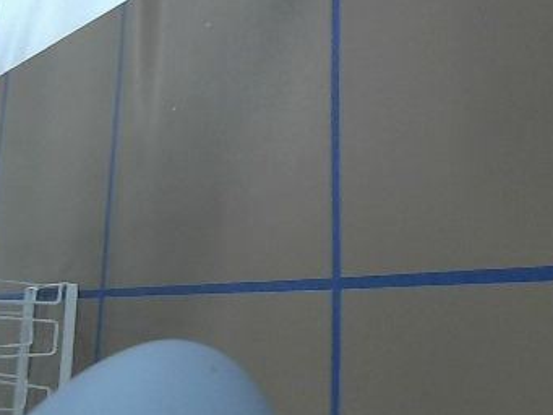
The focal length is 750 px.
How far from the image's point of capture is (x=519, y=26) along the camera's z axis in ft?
1.84

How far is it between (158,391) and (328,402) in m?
0.52

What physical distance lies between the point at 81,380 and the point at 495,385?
434 mm

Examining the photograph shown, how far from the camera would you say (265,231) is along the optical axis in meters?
0.73

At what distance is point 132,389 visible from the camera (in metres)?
0.14

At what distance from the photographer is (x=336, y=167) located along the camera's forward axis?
26.50 inches

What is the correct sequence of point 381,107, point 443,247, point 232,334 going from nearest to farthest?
point 443,247, point 381,107, point 232,334

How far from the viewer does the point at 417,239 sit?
59.9 cm

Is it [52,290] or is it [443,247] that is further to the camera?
[52,290]

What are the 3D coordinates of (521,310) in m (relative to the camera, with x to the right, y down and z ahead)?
(0.167, 0.070, 0.526)

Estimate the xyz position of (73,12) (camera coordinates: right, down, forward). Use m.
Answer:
(-0.357, -0.344, 1.288)

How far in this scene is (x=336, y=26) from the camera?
0.71 metres

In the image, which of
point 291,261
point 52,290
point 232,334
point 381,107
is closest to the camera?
point 381,107

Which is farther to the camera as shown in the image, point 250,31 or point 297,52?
point 250,31

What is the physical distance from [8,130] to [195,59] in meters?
0.53

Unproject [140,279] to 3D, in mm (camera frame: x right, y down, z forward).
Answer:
(-160, 84, 875)

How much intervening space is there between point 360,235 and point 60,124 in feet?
2.04

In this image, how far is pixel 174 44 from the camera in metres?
0.89

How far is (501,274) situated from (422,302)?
0.07 m

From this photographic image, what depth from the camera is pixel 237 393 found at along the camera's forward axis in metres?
0.16

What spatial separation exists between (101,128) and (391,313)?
1.787 feet

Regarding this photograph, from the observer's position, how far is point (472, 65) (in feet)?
1.92

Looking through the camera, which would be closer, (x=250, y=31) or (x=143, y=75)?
(x=250, y=31)
